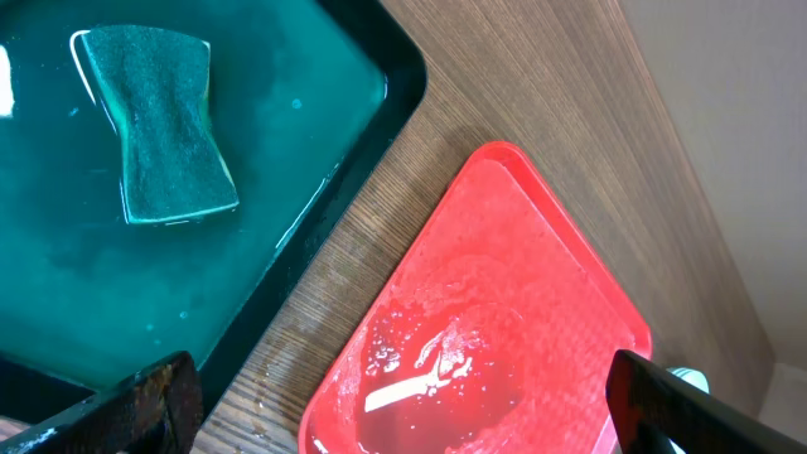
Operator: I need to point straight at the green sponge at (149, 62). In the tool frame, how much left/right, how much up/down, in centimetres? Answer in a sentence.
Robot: Aligning the claw with the green sponge at (149, 62) in gripper coordinates takes 11.7 centimetres to the left and 5.9 centimetres up.
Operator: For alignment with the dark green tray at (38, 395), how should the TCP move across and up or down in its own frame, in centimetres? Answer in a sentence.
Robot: The sideways and vertical offset from the gripper's axis to the dark green tray at (38, 395) is 16.9 centimetres to the left and 8.0 centimetres down.
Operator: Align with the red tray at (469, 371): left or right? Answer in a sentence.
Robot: In this image, the red tray at (469, 371) sits on the gripper's right.
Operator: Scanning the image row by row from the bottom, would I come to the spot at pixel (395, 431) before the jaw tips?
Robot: Yes.
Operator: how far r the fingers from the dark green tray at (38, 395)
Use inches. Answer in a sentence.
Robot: The dark green tray at (38, 395) sits 7.8 inches from the gripper's fingertips.
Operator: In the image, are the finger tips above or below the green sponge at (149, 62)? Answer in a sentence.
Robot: In the image, the finger tips are below the green sponge at (149, 62).
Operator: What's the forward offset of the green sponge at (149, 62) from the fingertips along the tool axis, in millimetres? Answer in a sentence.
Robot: Along where the gripper points, the separation between its tips and the green sponge at (149, 62) is 131 millimetres.
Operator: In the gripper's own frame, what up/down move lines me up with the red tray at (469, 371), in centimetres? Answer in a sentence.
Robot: The TCP, moving up or down in the gripper frame to center on the red tray at (469, 371), needs to go 20.1 centimetres down.
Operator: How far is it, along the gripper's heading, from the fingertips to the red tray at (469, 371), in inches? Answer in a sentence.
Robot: Counting only the direction the gripper points, the red tray at (469, 371) is ahead of the jaw tips by 7.8 inches.
